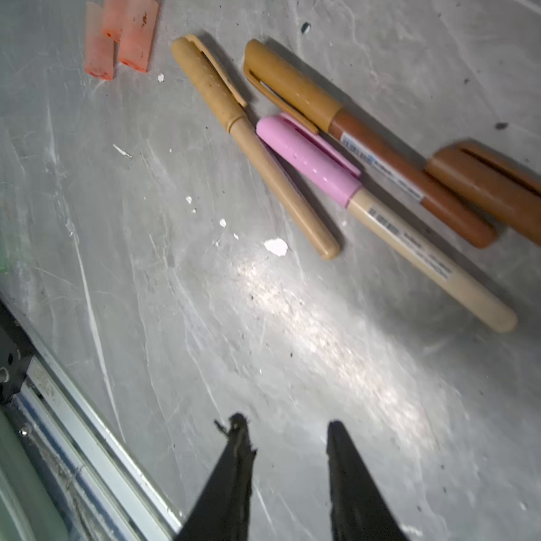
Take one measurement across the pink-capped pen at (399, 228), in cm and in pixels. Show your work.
Physical span ≈ 13.6 cm
Opposite edges: (265, 117), (515, 325)
Span in the image = √((515 − 265)² + (325 − 117)²) = 325 px
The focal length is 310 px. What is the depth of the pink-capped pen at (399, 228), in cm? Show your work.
Depth = focal length × physical span ÷ span in the image = 310 × 13.6 ÷ 325 = 13.0 cm
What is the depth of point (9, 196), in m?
0.258
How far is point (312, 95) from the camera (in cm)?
13.7
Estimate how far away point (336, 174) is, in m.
0.137
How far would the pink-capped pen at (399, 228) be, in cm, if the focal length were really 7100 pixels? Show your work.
Depth = focal length × physical span ÷ span in the image = 7100 × 13.6 ÷ 325 = 297.1 cm
